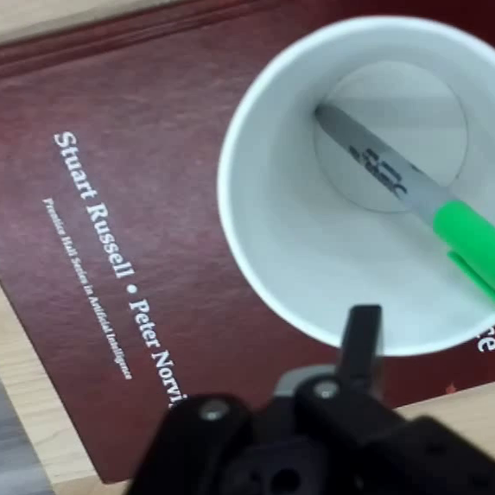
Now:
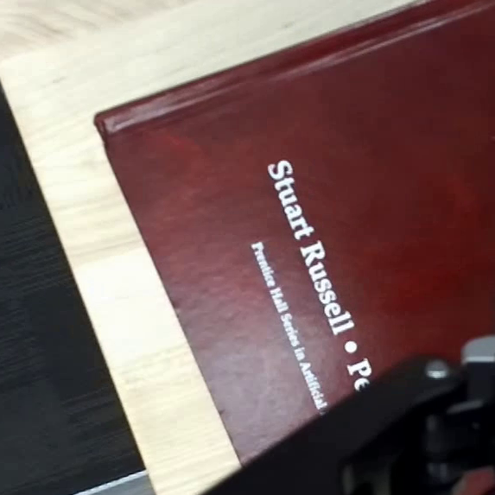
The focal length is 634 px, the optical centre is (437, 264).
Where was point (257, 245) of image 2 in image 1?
[47, 200]
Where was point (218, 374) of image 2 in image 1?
[20, 299]
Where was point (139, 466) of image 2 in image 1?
hidden
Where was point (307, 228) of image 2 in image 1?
[91, 191]
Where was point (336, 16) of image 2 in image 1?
out of view
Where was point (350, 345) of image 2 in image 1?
[132, 288]
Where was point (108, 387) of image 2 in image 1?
hidden
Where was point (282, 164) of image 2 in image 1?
[67, 135]
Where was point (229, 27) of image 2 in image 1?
out of view
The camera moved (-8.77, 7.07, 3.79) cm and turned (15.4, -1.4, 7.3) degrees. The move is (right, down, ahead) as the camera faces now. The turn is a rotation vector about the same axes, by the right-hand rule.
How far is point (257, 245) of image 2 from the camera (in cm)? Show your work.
In image 1: (47, 200)
Lens distortion: small
With the camera's turn undone = (47, 200) rotated by (-15.4, 1.4, -7.3) degrees = (67, 421)
Disparity in x = 67 − 257 = -190 px
Pixels from centre = 67 − 437 = -370 px
Depth = (focal length × move right − pixels from centre × move ahead) / disparity = (634 × (-8.77) − (-370) × 3.79) / (-190) = (-5560.18 − (-1402.3)) / (-190) = -4157.88 / (-190) = 21.9 cm
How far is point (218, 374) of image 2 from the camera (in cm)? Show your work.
In image 1: (20, 299)
Lens distortion: small
With the camera's turn undone = (20, 299) rotated by (-15.4, 1.4, -7.3) degrees = (35, 530)
Disparity in x = 35 − 218 = -183 px
Pixels from centre = 35 − 437 = -402 px
Depth = (focal length × move right − pixels from centre × move ahead) / disparity = (634 × (-8.77) − (-402) × 3.79) / (-183) = (-5560.18 − (-1523.58)) / (-183) = -4036.6 / (-183) = 22.1 cm
